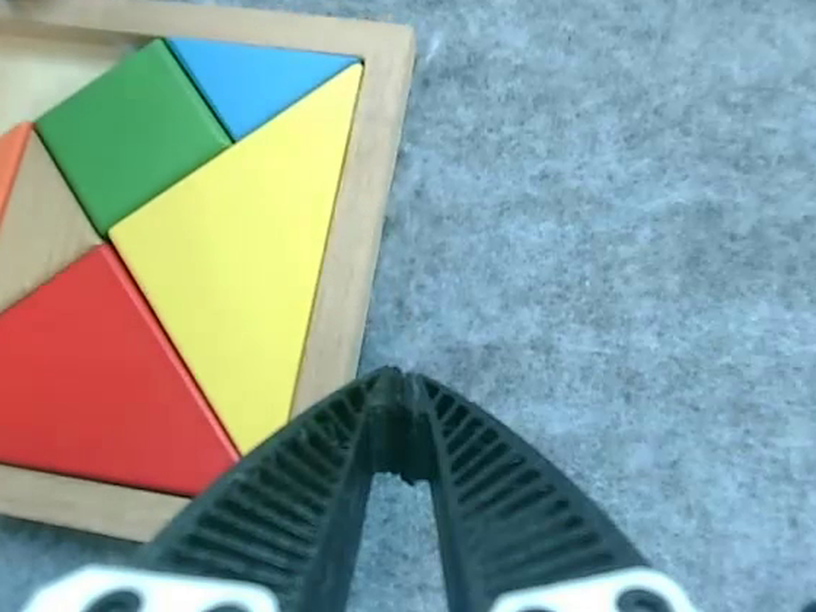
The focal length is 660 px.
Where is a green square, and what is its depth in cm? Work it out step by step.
Position in the image: (130, 131)
Edges: (65, 180), (196, 87)
Apparent size = √((196 − 65)² + (180 − 87)²) = 161 px
Actual size ≈ 3.5 cm
Distance = focal length × actual size ÷ apparent size = 660 × 3.5 ÷ 161 = 14.3 cm
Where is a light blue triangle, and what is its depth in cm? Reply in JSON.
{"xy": [255, 76], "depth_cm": 15.1}
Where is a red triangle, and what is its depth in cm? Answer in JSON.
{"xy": [72, 379], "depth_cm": 13.5}
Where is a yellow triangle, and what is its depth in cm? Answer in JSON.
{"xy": [246, 279], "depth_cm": 13.9}
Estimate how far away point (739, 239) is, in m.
0.143
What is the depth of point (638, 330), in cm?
14.0
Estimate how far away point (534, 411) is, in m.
0.137
